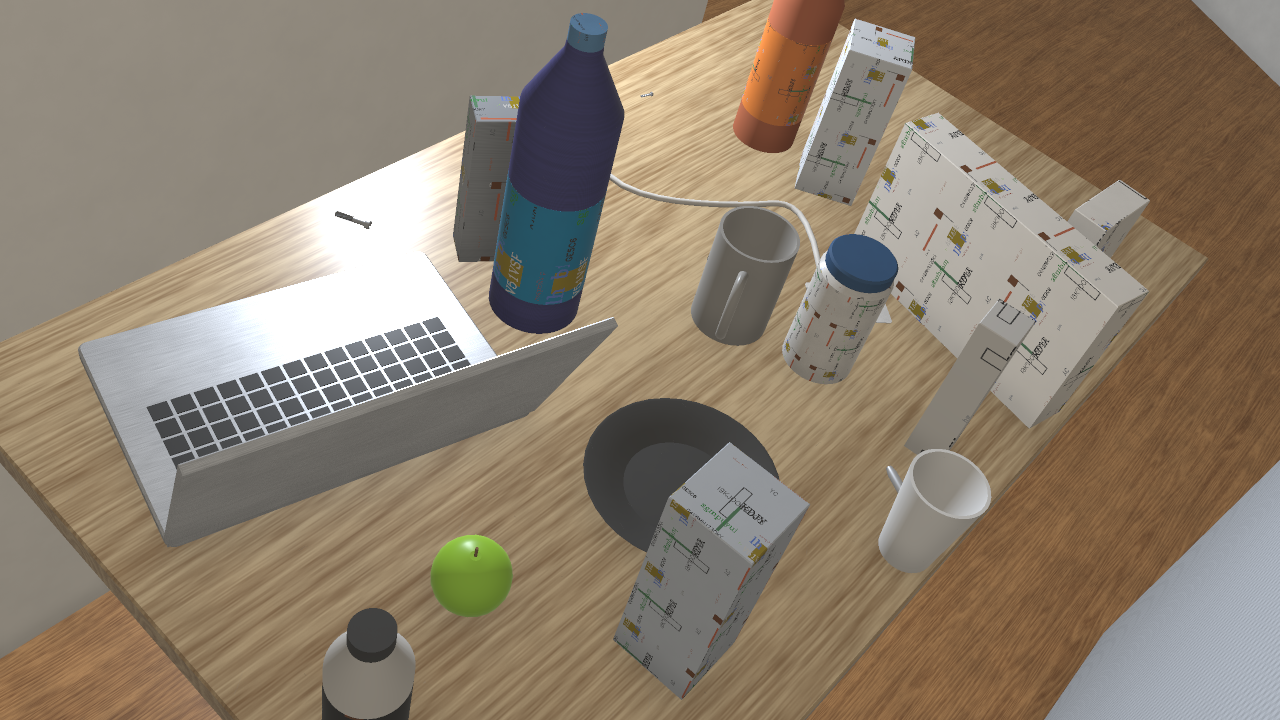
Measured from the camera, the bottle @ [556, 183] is 96 centimeters away.
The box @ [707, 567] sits 77 centimeters from the camera.
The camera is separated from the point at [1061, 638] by 180 centimeters.
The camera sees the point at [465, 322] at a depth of 107 centimeters.
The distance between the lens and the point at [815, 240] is 127 centimeters.
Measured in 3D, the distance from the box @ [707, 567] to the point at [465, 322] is 41 centimeters.
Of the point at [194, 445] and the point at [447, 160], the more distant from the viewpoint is the point at [447, 160].
